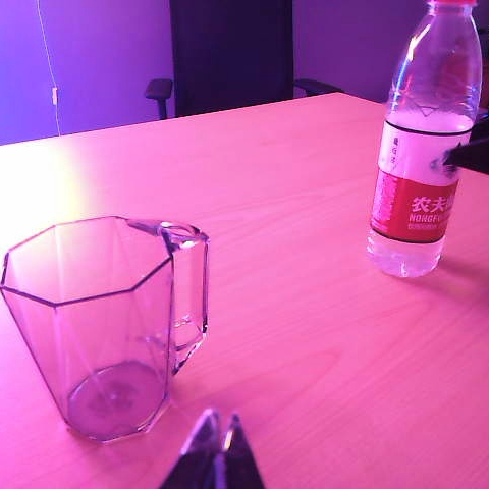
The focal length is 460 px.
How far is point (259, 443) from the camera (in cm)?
25.8
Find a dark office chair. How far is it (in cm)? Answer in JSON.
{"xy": [230, 52], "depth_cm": 172.3}
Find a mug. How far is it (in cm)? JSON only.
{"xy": [102, 317], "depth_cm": 20.5}
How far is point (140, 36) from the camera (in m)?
1.798
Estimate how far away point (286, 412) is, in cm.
27.6
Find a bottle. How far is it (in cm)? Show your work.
Pixel: (423, 153)
Opposite edges: (383, 127), (461, 143)
Apparent span = √((461 - 383)² + (143 - 127)²) = 80 px
Physical span ≈ 5.6 cm
Depth = focal length · physical span / apparent span = 460 · 5.6 / 80 = 32.2 cm
